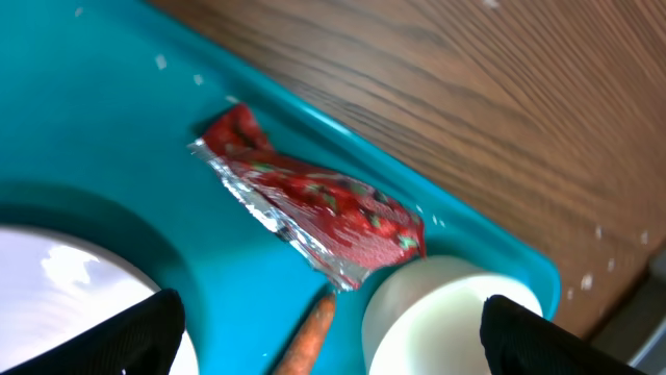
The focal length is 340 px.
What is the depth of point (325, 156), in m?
0.194
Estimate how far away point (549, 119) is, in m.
0.227
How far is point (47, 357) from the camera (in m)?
0.058
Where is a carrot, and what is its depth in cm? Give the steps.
Location: (302, 354)
Edges: (298, 331), (322, 344)
Size in pixels = sqrt((322 - 298)**2 + (344 - 331)**2) = 27 px
Actual size ~ 1.7 cm
Distance from the camera = focal length * actual size / size in pixels = 340 * 1.7 / 27 = 21.4 cm
